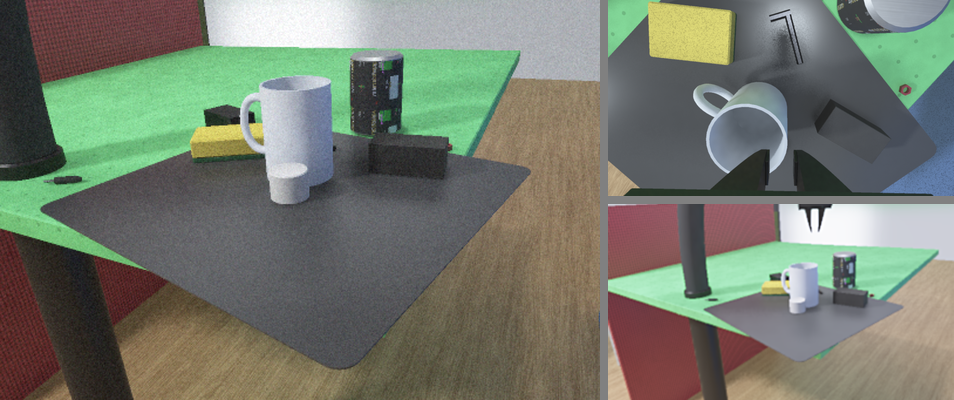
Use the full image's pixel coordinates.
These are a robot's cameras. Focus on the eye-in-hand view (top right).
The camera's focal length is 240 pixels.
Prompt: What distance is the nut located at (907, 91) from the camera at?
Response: 12.4 in, roughly.

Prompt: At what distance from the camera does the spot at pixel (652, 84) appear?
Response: Around 12.8 in.

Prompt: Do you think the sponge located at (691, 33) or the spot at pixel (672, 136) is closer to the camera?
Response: The nearer one is the sponge located at (691, 33).

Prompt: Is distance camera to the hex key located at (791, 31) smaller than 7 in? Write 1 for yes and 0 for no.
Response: 0

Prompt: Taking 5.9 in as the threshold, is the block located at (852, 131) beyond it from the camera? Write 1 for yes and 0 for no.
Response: 1

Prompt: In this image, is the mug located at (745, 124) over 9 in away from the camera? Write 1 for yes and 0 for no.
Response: 1

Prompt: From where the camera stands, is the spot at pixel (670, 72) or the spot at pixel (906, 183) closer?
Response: Looks like the spot at pixel (670, 72).

